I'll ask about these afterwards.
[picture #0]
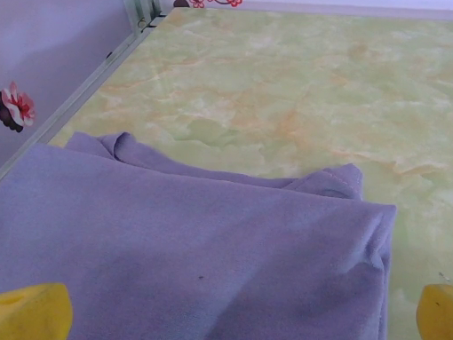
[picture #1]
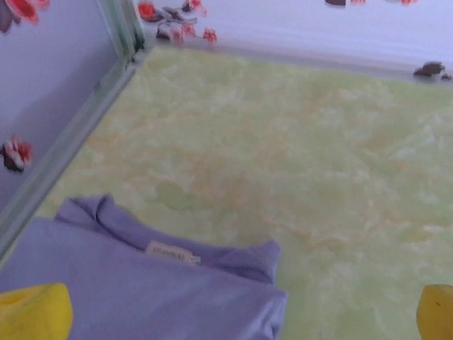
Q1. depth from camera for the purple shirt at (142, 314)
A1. 24 centimeters

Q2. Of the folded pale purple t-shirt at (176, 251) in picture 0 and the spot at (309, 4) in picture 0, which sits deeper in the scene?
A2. the spot at (309, 4) in picture 0

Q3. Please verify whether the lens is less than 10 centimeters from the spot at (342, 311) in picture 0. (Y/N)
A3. N

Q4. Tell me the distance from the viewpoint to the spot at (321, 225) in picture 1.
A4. 29 centimeters

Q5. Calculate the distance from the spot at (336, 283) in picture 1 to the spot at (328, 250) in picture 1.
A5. 3 centimeters

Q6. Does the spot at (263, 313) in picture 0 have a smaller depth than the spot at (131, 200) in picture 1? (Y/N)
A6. Y

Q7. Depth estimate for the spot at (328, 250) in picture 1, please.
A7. 28 centimeters

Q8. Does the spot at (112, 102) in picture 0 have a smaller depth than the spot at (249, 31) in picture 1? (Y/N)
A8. Y

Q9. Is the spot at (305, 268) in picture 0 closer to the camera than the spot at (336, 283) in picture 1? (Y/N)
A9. Y

